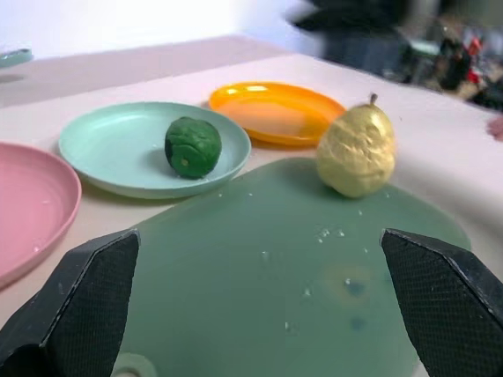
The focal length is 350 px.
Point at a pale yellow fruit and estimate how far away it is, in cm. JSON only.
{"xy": [355, 158], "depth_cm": 30.3}
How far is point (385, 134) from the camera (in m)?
0.298
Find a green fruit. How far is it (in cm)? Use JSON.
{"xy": [192, 141], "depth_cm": 31.7}
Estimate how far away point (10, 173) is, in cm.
31.2
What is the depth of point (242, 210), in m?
0.308
